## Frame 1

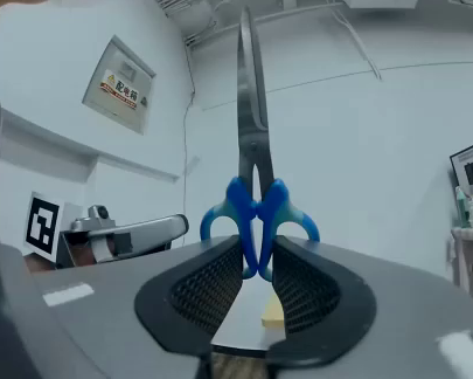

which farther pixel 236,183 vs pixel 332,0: Pixel 332,0.
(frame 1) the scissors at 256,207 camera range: 4 in.
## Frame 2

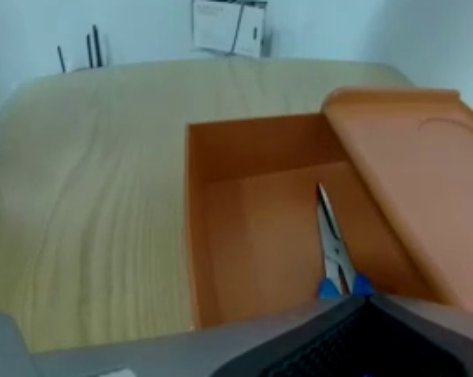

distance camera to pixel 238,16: 35 in.
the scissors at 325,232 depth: 7 in.
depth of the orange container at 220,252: 7 in.
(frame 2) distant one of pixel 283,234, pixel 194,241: Pixel 283,234.
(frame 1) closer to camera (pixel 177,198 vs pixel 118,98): Pixel 118,98.
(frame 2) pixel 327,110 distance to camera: 7 in.
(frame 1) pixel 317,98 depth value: 47 in.
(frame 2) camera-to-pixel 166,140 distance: 10 in.
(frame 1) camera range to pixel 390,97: 38 in.
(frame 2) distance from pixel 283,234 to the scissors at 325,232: 1 in.
